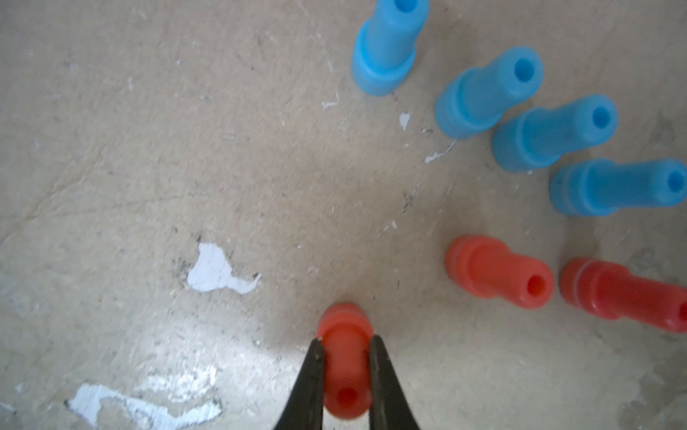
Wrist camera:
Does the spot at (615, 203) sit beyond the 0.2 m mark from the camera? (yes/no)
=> no
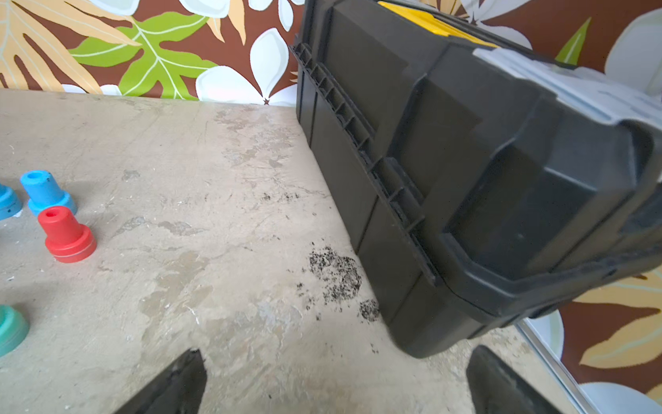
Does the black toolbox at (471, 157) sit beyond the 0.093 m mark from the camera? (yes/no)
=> yes
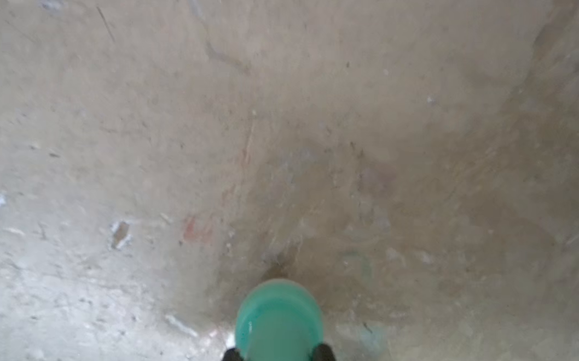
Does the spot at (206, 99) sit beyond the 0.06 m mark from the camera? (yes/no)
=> yes
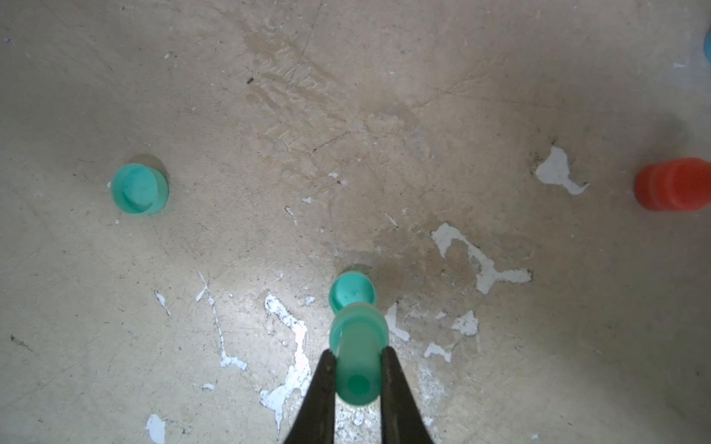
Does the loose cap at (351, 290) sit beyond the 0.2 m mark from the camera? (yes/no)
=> no
